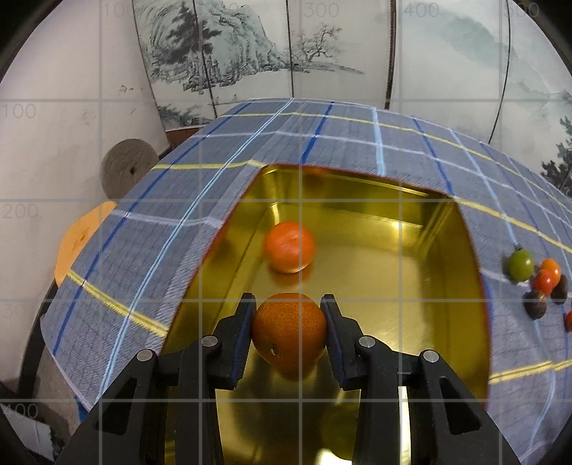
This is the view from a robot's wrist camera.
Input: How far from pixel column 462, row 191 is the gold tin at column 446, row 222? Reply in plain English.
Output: I'd say 13.7 centimetres.
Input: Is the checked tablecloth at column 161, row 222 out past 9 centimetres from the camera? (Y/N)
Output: Y
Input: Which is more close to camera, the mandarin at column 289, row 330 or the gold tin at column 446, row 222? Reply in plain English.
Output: The mandarin, by the look of it.
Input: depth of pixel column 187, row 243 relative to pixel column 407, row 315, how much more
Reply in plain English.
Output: Something like 5.6 centimetres.
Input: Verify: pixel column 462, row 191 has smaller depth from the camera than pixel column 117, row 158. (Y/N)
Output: Y
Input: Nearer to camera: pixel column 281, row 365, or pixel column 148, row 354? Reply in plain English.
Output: Pixel column 148, row 354 is the nearer one.
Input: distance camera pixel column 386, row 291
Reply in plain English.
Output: I'd estimate 15.9 centimetres.
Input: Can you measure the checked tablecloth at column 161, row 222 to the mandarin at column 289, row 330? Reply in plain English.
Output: It comes to 20.9 centimetres.
